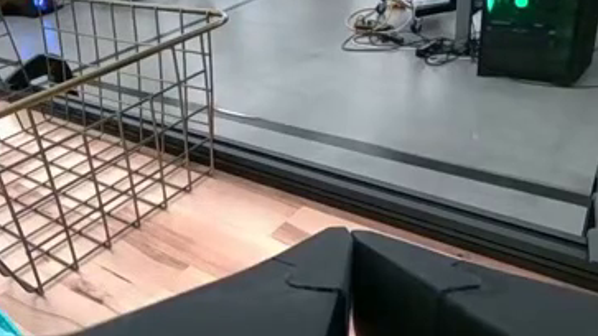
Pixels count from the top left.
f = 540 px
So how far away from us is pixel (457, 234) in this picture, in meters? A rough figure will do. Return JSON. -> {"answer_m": 0.32}
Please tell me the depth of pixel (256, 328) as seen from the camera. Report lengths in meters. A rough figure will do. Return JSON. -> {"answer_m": 0.05}
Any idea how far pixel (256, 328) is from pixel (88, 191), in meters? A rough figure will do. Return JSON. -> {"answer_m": 0.39}
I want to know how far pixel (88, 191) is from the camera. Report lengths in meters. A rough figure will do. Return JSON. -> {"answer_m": 0.41}
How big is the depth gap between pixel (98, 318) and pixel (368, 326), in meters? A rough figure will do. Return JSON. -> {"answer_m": 0.21}
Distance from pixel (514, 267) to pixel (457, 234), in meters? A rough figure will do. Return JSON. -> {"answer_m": 0.04}
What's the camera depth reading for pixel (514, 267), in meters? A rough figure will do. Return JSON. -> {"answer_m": 0.30}
